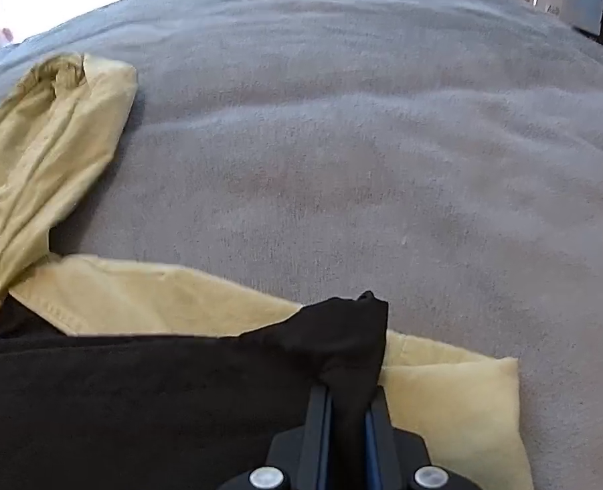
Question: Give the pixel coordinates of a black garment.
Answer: (43,420)

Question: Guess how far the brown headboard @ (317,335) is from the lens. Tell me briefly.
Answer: There isn't a brown headboard in this view.

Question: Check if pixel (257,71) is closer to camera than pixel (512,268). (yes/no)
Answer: no

